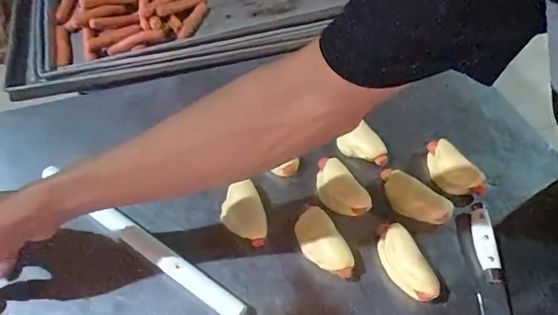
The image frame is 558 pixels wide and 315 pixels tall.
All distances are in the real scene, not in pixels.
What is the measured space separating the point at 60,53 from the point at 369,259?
58.3cm

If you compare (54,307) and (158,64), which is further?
(158,64)

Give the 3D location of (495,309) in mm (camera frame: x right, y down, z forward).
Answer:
(222, 156, 457)

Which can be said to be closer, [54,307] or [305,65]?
[305,65]

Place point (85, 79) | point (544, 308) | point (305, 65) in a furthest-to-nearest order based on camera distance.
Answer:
point (85, 79)
point (544, 308)
point (305, 65)

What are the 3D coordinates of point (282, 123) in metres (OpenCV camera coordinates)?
(0.003, -0.028, 0.363)

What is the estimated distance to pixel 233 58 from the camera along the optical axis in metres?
0.700

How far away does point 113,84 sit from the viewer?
2.155ft

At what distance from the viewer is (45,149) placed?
580mm

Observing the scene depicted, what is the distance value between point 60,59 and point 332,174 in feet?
1.623

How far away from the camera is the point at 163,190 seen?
396 mm

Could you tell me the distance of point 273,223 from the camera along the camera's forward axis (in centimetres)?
50.3

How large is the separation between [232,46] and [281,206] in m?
0.299

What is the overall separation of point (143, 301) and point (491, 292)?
0.364m

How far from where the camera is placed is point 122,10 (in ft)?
2.351

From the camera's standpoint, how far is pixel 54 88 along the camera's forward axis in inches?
25.35

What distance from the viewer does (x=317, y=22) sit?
708mm

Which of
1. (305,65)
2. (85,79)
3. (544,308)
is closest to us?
(305,65)

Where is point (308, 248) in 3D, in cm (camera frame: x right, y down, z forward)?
(3.2, 9.9, 48.7)

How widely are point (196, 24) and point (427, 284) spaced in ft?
1.746

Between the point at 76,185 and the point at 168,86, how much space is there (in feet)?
1.067

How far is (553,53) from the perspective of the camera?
0.268 m

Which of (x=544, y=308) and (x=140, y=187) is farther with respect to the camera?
(x=544, y=308)
